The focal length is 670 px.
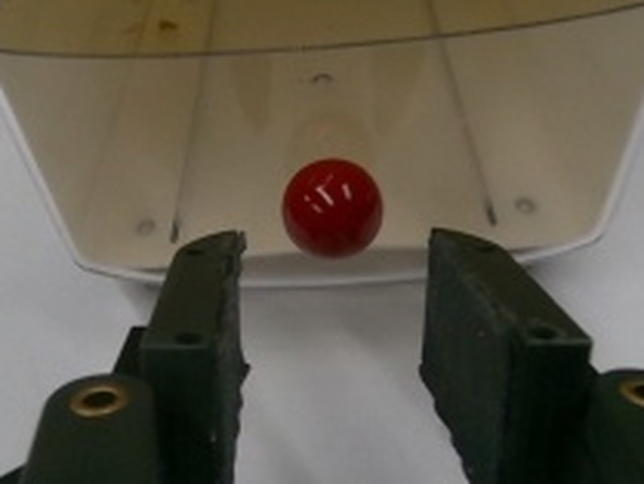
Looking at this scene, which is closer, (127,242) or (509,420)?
(509,420)

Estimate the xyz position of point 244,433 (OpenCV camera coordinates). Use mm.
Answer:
(-17, 42, 146)

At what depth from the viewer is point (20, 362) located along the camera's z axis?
160 millimetres

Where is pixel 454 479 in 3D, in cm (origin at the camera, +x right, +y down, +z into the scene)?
(2.6, 4.8, 13.8)

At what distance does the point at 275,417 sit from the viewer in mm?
148

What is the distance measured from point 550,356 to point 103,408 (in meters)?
0.05

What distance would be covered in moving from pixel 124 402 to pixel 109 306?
0.11m

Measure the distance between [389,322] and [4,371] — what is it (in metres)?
0.10

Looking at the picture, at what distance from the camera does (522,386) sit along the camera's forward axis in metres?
0.07

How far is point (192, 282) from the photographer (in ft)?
0.28

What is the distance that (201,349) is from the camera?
0.07 meters

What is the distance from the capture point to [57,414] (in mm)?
64

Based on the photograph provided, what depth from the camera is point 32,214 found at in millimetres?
196

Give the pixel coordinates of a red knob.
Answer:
[331,208]

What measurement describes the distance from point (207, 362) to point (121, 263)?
9.3 centimetres

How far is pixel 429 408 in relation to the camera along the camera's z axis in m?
0.15

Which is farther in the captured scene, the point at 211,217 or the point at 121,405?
the point at 211,217

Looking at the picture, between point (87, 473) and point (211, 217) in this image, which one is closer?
point (87, 473)
